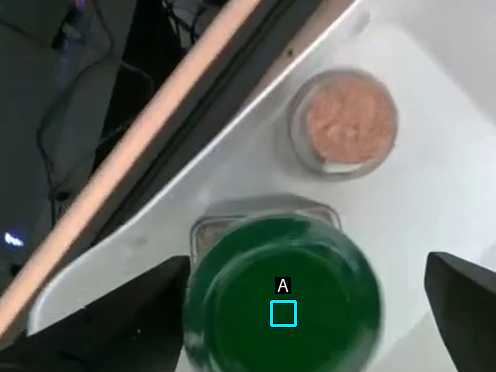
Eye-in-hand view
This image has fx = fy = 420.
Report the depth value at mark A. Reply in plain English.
Relative to the camera, mark A sits at a depth of 88 mm.

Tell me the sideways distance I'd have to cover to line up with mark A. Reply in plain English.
Relative to the jaws, the side-to-side position of mark A is 7 mm left.

